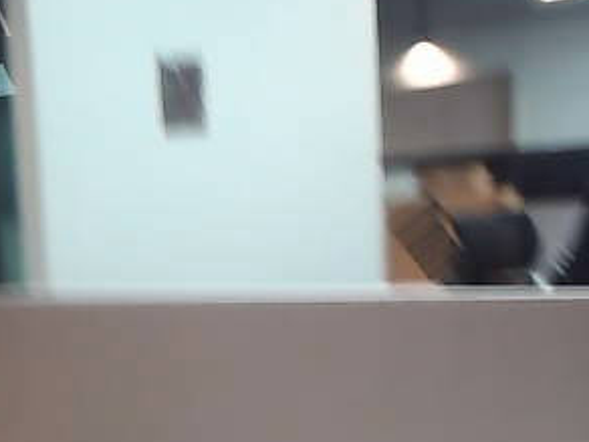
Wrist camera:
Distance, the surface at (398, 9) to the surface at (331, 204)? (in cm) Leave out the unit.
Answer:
351.8
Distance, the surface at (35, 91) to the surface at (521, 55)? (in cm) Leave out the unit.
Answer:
411.3
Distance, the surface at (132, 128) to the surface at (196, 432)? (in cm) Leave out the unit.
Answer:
170.0
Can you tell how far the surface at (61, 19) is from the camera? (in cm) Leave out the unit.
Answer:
244.9
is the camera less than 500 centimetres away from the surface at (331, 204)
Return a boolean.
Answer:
True
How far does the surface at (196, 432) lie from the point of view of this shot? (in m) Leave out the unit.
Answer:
0.897
